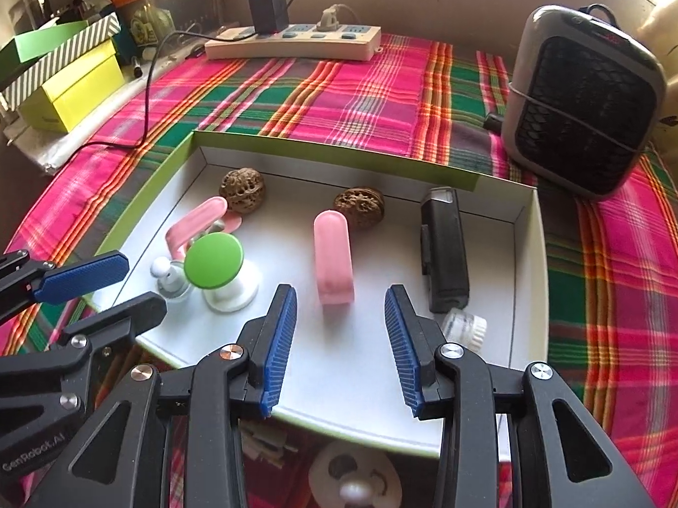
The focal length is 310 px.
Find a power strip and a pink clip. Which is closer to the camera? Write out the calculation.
Power strip: pixel (299, 41), depth ≈ 34.1 cm
Pink clip: pixel (333, 250), depth ≈ 15.0 cm
Compare the depths: 15.0 < 34.1
Closer: pink clip
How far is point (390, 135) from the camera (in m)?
0.24
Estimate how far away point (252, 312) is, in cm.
15.7
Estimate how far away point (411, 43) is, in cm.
38.0
